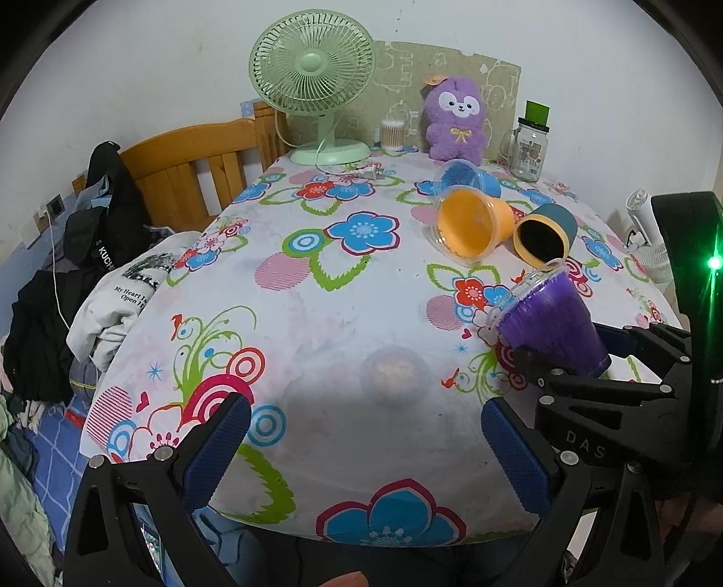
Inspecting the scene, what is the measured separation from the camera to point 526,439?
0.241 ft

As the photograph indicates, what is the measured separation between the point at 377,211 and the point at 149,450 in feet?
1.15

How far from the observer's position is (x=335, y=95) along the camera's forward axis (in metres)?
0.37

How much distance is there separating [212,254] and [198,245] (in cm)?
4.0

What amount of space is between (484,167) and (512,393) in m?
0.54

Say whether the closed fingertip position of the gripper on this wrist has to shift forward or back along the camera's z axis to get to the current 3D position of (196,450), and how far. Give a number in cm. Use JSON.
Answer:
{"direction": "back", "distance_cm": 6.3}

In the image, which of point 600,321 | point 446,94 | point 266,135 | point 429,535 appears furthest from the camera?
point 266,135

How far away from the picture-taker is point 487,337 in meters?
0.20

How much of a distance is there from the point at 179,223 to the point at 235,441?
36.38 inches

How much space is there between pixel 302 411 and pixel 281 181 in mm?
407

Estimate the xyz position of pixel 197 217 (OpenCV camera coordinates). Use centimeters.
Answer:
(-52.7, -30.9, 72.7)

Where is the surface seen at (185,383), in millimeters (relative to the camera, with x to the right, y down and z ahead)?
(-133, 51, 172)

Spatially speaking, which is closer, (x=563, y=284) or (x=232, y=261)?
(x=563, y=284)

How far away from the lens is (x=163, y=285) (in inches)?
9.66

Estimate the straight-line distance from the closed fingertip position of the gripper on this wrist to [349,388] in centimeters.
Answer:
4.8

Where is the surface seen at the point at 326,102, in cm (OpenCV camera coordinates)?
(-6.5, -37.3, 37.8)

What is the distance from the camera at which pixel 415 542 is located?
0.360 feet

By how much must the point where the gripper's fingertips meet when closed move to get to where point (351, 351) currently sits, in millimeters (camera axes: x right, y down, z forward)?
(-9, -9, 65)

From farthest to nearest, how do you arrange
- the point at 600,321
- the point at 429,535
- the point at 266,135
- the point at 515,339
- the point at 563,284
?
the point at 266,135
the point at 600,321
the point at 515,339
the point at 563,284
the point at 429,535

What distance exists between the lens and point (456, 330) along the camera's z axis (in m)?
0.21

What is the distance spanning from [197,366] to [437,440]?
177 mm

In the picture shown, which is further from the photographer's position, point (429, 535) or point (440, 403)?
point (440, 403)

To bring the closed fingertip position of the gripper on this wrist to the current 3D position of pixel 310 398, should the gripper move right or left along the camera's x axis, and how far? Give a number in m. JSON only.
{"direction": "left", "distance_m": 0.034}

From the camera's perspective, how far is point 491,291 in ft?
0.78

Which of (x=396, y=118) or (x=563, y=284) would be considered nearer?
(x=563, y=284)

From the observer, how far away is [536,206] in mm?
389

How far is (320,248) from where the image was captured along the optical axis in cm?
28.2
